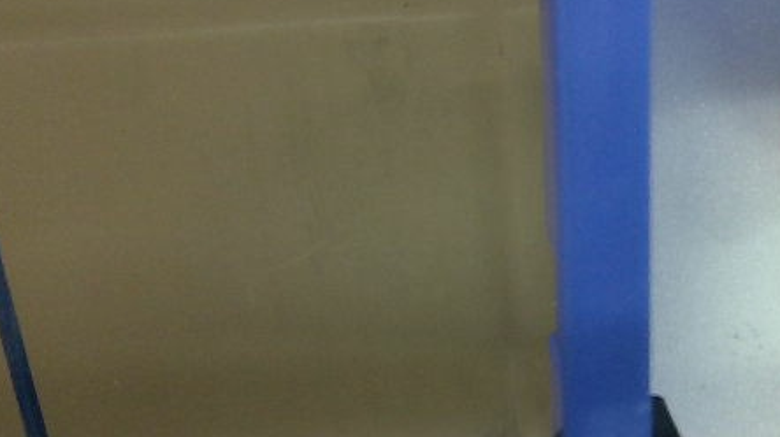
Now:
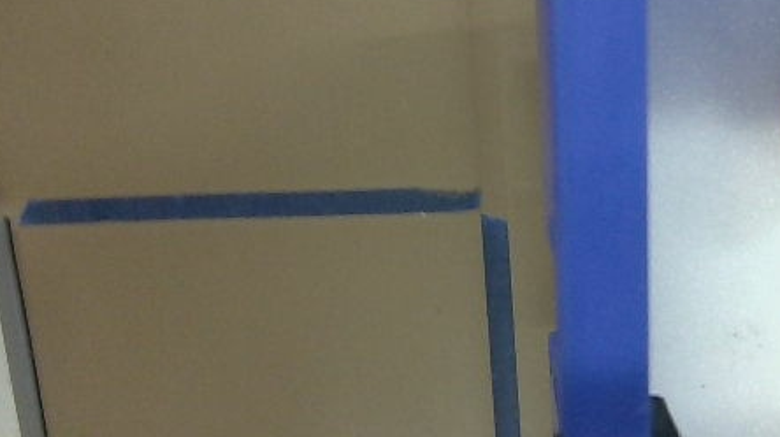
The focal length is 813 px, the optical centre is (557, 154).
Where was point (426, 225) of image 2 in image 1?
out of view
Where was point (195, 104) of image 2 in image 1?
out of view
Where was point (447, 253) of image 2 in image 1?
out of view
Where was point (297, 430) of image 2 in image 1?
out of view
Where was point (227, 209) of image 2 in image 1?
out of view
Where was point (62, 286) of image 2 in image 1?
out of view
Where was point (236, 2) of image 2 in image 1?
out of view
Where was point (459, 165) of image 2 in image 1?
out of view
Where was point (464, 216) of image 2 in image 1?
out of view
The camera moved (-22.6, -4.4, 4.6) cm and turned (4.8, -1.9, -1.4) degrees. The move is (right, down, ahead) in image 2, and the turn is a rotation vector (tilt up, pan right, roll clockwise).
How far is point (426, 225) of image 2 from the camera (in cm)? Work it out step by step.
Same point in image 1: out of view, so can't triangulate
Depth by eye ≈ 31.3 cm
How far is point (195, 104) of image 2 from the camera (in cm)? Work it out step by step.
Same point in image 1: out of view, so can't triangulate
Depth by eye ≈ 30.7 cm
